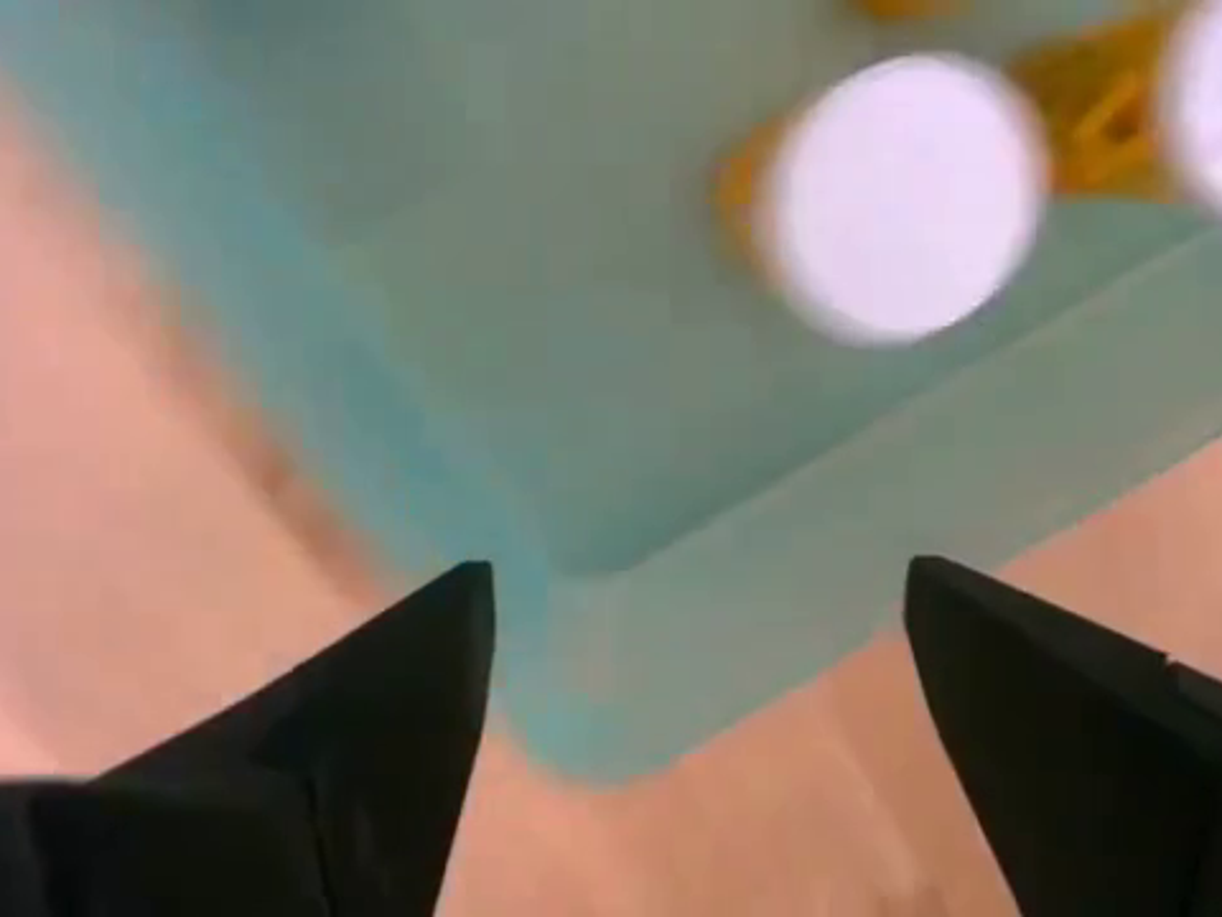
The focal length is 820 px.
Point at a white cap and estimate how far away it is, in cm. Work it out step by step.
Pixel: (902, 199)
Edges: (780, 281), (1030, 114)
Apparent size = sqrt((1030 - 780)^2 + (281 - 114)^2) = 301 px
Actual size: about 4.8 cm
Depth = focal length * actual size / apparent size = 820 * 4.8 / 301 = 13.1 cm
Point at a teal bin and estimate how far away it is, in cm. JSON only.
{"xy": [406, 174], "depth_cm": 18.9}
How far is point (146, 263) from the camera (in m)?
0.190
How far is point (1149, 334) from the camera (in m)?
0.214
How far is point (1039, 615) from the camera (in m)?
0.084
